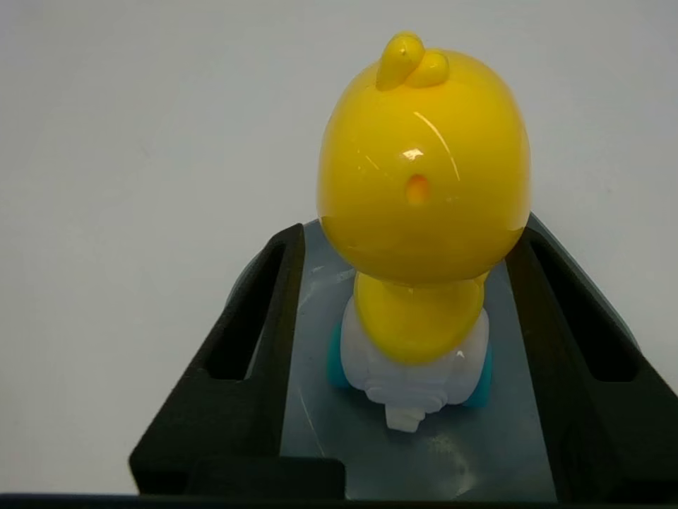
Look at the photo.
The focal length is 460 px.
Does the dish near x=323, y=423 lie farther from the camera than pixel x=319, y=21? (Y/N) N
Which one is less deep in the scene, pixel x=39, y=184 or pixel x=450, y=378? pixel x=450, y=378
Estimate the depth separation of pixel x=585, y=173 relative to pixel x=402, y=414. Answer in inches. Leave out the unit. 2.8
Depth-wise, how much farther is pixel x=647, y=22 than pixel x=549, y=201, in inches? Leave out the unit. 2.4
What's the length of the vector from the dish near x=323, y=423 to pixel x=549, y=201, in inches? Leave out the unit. 5.7
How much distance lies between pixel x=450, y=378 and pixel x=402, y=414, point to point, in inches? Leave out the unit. 0.9
